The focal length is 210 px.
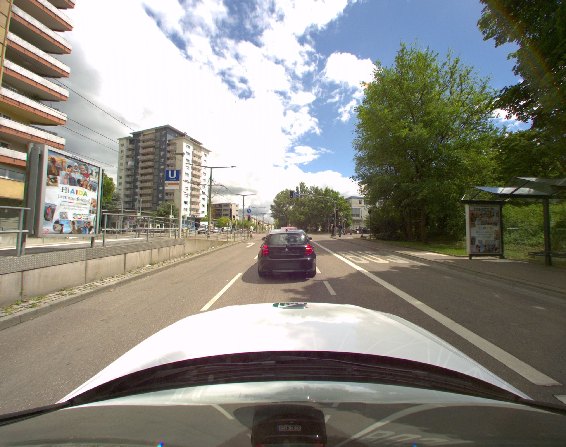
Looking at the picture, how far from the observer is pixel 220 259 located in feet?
31.5

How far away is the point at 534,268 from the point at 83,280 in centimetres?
1270

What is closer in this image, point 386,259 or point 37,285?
point 37,285

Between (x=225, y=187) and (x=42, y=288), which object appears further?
(x=225, y=187)

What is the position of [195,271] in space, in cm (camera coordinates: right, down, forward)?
(-308, 163, 717)

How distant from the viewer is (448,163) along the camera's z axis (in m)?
14.0

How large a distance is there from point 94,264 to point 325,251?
9.84 m

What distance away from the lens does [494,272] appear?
233 inches

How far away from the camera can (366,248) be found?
44.5 feet

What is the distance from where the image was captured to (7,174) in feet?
70.4

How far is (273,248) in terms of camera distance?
5.84 metres

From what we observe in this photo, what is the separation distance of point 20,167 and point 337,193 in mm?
56015

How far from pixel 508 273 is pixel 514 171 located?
26812 millimetres

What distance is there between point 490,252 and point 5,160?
37.0 metres

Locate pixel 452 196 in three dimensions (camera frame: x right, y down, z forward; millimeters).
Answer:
(11464, -1743, 14625)

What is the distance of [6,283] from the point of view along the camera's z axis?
144 inches

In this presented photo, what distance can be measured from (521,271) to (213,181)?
29783mm

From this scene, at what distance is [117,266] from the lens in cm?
609

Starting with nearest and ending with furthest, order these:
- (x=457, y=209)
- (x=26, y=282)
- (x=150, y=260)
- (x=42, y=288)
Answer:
1. (x=26, y=282)
2. (x=42, y=288)
3. (x=150, y=260)
4. (x=457, y=209)

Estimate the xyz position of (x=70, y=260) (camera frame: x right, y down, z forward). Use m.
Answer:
(-4.87, 0.85, 4.77)

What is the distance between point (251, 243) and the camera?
62.4ft

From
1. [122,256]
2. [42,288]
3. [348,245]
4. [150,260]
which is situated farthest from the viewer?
[348,245]

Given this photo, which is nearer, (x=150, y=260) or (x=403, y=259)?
(x=150, y=260)
